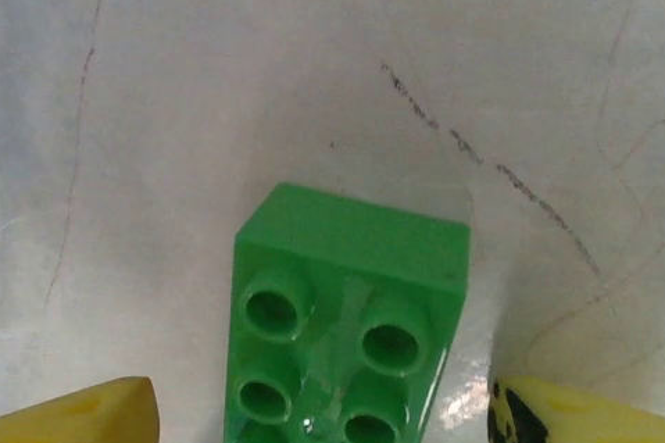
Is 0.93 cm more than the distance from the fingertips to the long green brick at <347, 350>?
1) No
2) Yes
1
